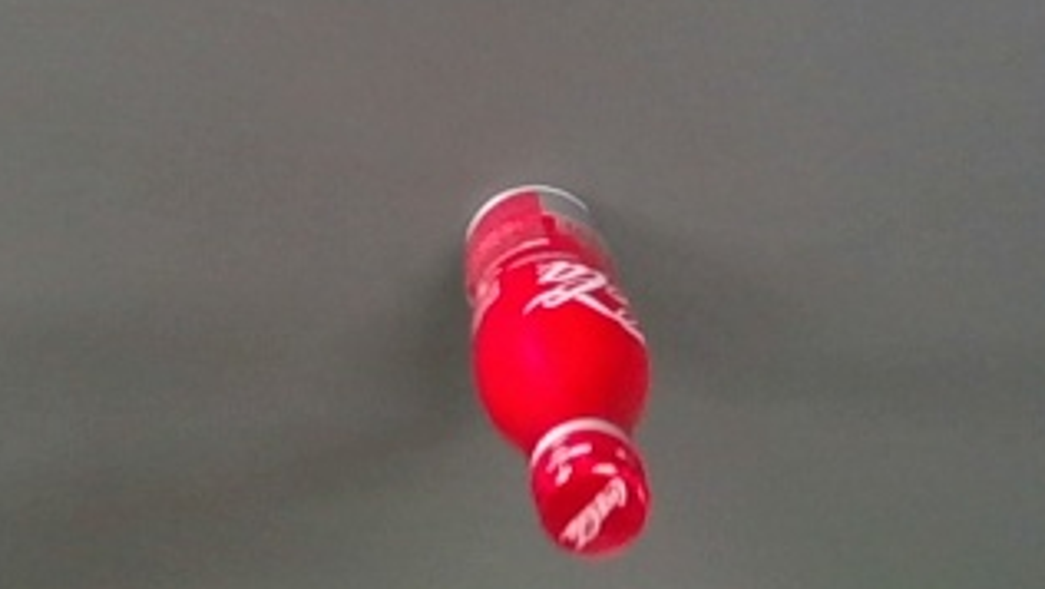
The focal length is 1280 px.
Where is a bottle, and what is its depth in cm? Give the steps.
Position in the image: (560, 362)
Edges: (478, 377), (646, 363)
Span in pixels = √((646 − 478)² + (377 − 363)²) = 169 px
Actual span ≈ 4.9 cm
Depth = focal length × actual span / span in pixels = 1280 × 4.9 / 169 = 37.1 cm
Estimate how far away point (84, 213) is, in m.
0.476
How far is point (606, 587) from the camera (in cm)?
54.0
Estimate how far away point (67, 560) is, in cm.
52.3
